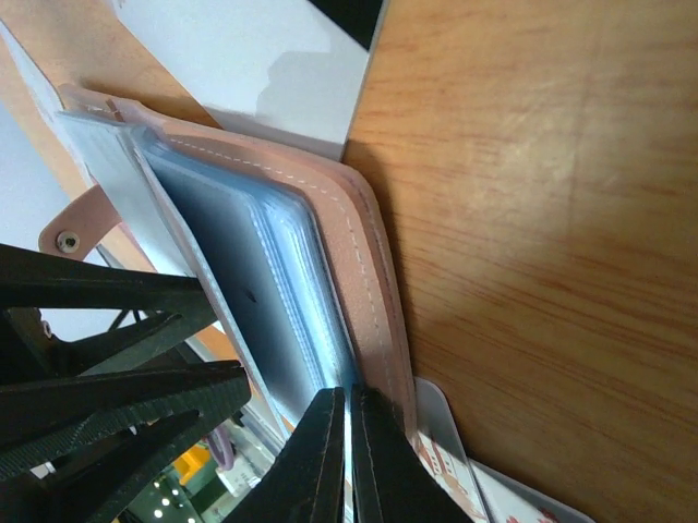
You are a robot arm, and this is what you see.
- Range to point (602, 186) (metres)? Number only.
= 0.035
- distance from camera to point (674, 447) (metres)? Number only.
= 0.045
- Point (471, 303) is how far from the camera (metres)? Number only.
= 0.057
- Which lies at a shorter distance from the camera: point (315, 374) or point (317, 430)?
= point (317, 430)
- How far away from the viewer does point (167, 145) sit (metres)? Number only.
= 0.099
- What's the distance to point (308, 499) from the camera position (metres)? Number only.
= 0.055
